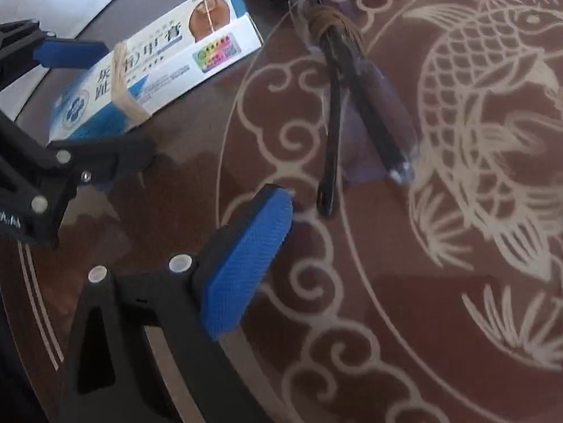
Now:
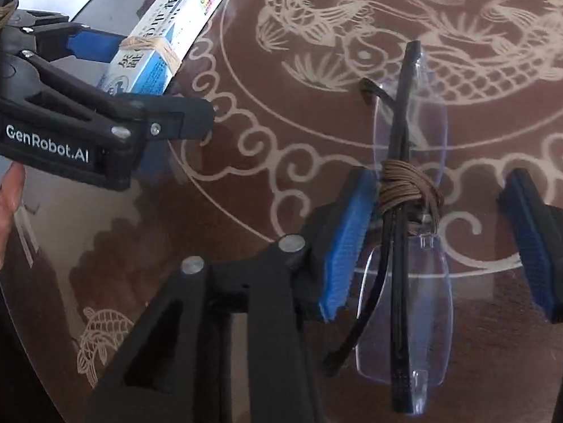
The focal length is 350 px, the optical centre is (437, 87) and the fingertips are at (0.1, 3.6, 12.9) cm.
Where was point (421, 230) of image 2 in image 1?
out of view
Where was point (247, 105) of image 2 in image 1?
[399, 359]
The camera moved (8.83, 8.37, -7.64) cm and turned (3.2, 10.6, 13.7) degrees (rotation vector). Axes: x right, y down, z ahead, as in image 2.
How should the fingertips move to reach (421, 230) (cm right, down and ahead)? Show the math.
In image 1: out of view, so can't triangulate
Depth by eye ≈ 11.2 cm
Right of the camera ≈ -0.5 cm
Down from the camera ≈ 4.8 cm
Offset = (right, down, depth) − fingertips = (-0.5, 4.8, 11.2) − (0.1, 3.6, 12.9) = (-0.6, 1.2, -1.7) cm
Between the fingers? yes
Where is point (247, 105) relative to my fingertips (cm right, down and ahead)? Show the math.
In image 1: (399, 359)
Lens distortion: too large to triangulate
Depth by eye ≈ 15.4 cm
Right of the camera ≈ -9.4 cm
Down from the camera ≈ 0.8 cm
Offset = (right, down, depth) − fingertips = (-9.4, 0.8, 15.4) − (0.1, 3.6, 12.9) = (-9.5, -2.8, 2.5) cm
Between the fingers? no
